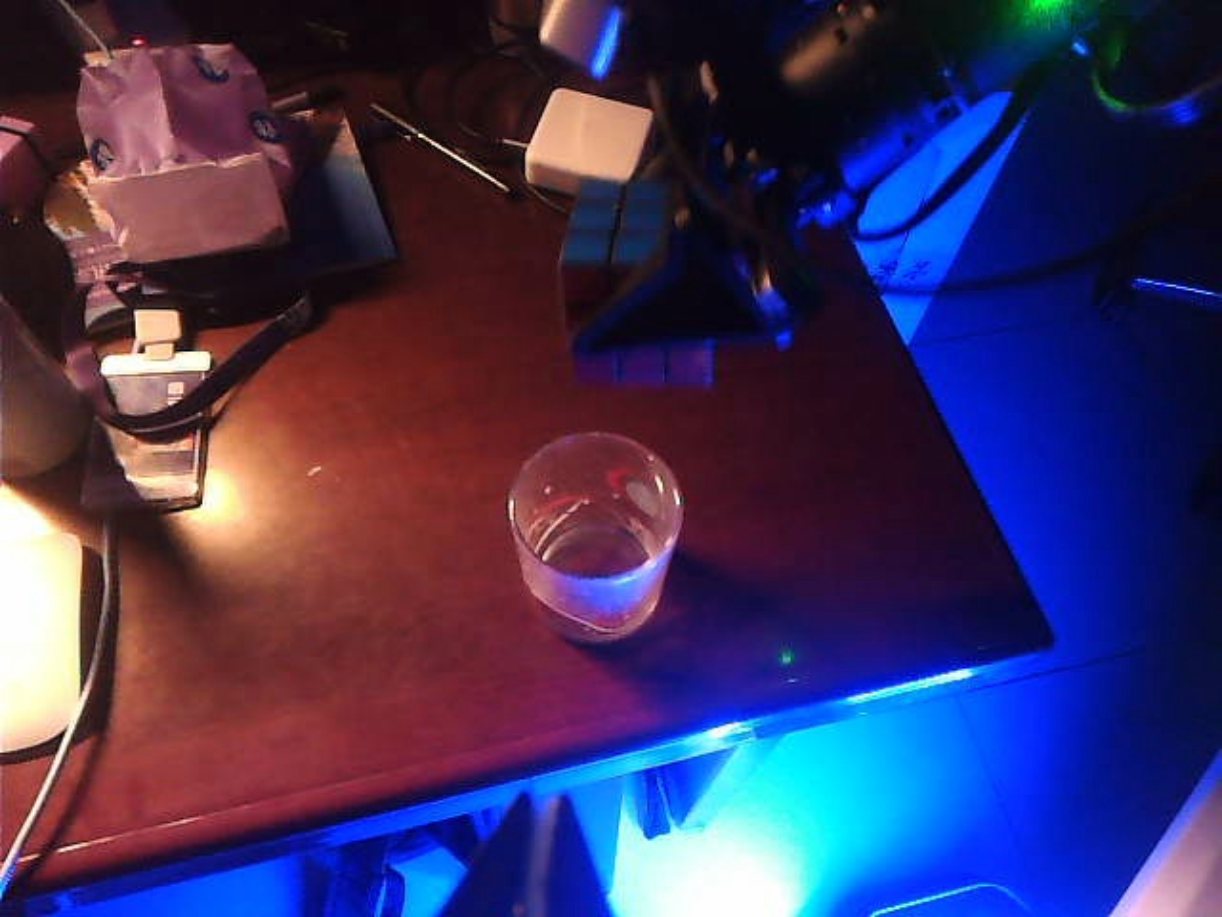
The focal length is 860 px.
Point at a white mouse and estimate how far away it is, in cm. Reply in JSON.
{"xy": [41, 568], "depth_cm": 44.9}
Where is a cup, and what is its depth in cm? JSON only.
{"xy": [596, 501], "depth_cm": 45.5}
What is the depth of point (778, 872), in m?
1.139
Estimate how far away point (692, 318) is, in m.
0.310
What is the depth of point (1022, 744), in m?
1.243
